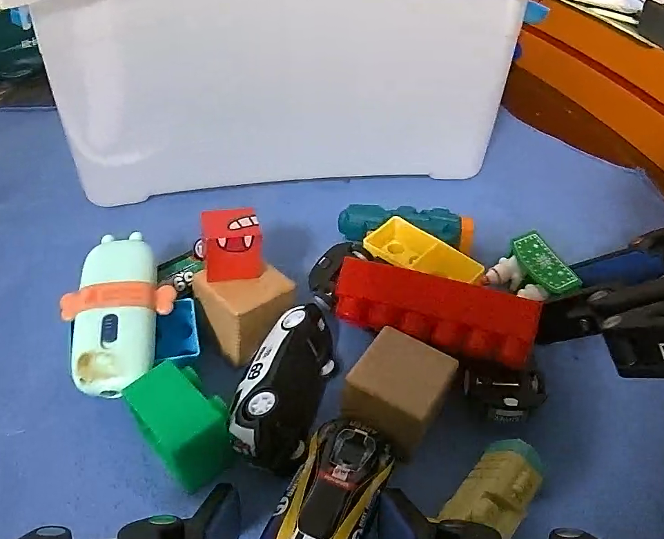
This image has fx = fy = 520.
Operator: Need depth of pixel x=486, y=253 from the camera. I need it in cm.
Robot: Approximately 25.8 centimeters.
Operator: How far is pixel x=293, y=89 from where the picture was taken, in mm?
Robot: Its depth is about 249 millimeters.
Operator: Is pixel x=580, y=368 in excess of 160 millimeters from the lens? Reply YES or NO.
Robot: YES
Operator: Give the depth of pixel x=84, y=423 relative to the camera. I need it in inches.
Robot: I'd say 6.7 inches.
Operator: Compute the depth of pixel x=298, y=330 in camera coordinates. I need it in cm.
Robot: It's 17.7 centimeters away.
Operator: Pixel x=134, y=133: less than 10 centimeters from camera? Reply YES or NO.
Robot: NO
